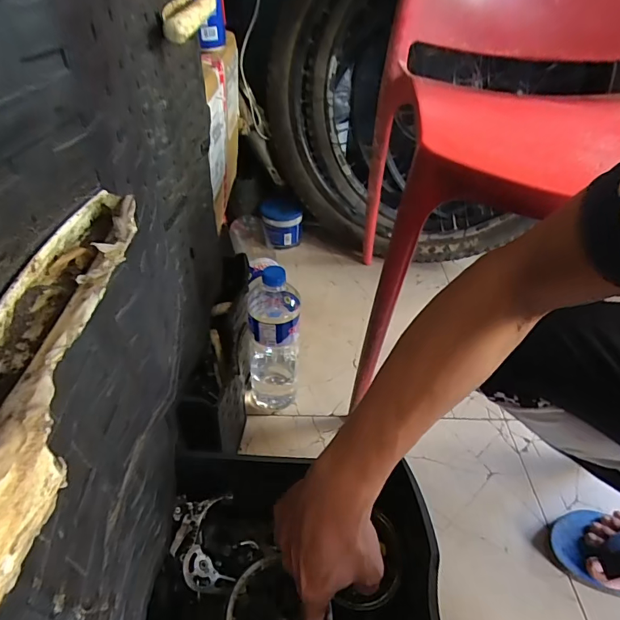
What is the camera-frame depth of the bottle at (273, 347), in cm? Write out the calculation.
Opposite edges: (274, 264), (274, 412)
Physical size parallel to the image plane ≈ 22.9 cm
Apparent size = 412 - 264 = 148 px
Focal length ≈ 420 px
Distance = focal length · physical size / apparent size = 420 · 22.9 / 148 = 65.0 cm
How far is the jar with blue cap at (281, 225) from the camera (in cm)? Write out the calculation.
Opposite edges: (281, 195), (281, 249)
Physical size parallel to the image plane ≈ 13.6 cm
Apparent size = 249 - 195 = 54 px
Distance = focal length · physical size / apparent size = 420 · 13.6 / 54 = 105.8 cm
